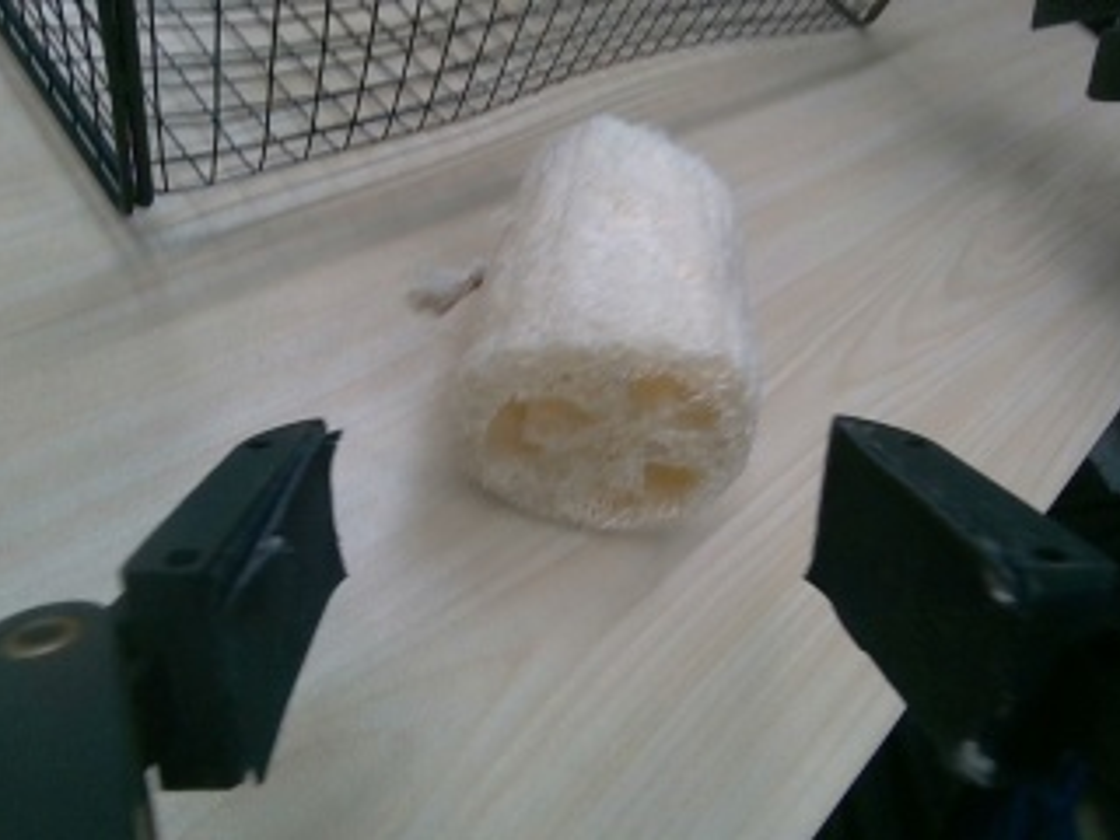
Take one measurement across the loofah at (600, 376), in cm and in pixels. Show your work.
Actual size ≈ 9.8 cm
Opposite edges: (600, 117), (600, 530)
Apparent size = 530 − 117 = 413 px
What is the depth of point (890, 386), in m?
0.25
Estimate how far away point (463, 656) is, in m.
0.16
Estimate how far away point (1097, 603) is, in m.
0.07
